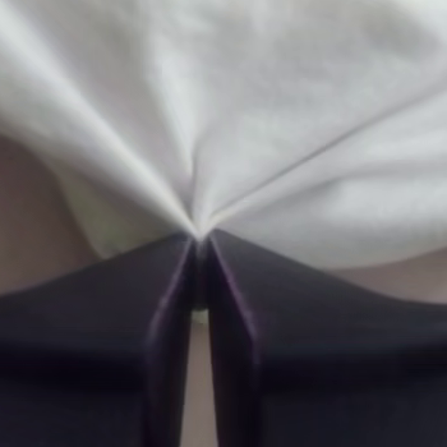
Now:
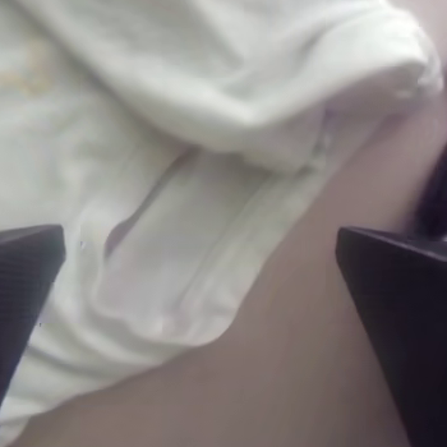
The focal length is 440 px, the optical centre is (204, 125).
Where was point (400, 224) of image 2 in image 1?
out of view
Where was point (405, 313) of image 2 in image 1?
on the gripper
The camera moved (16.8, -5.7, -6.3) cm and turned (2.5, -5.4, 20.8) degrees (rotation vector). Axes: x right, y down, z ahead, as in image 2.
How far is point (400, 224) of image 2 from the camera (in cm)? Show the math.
In image 1: out of view, so can't triangulate
Estimated depth ~ 18.3 cm
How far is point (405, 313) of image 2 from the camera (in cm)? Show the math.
In image 1: it moves with the camera, so can't triangulate
Estimated depth ~ 7.3 cm
